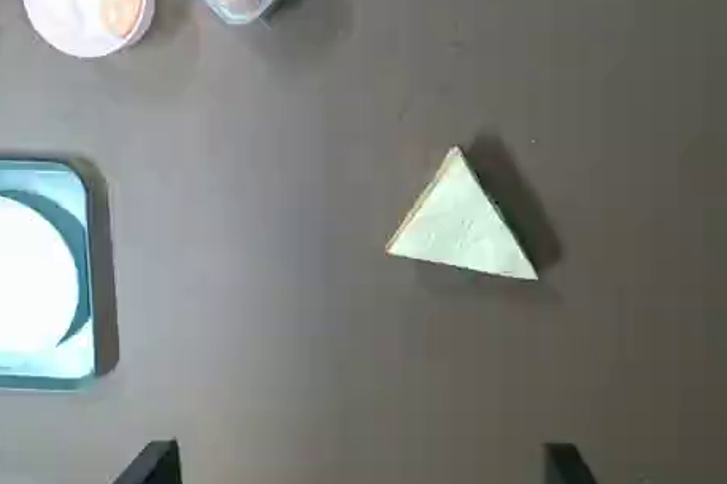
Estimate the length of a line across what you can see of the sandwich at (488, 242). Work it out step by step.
Actual size ≈ 13.4 cm
Endpoints: (420, 198), (536, 274)
Size in pixels = sqrt((536 - 420)^2 + (274 - 198)^2) = 139 px
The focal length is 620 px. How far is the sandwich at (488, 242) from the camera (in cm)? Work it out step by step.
Depth = focal length * actual size / size in pixels = 620 * 13.4 / 139 = 59.8 cm
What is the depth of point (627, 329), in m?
0.636
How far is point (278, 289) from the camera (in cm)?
65.0
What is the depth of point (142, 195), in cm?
64.0
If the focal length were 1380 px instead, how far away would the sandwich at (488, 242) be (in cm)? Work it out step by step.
Depth = focal length * actual size / size in pixels = 1380 * 13.4 / 139 = 133.0 cm
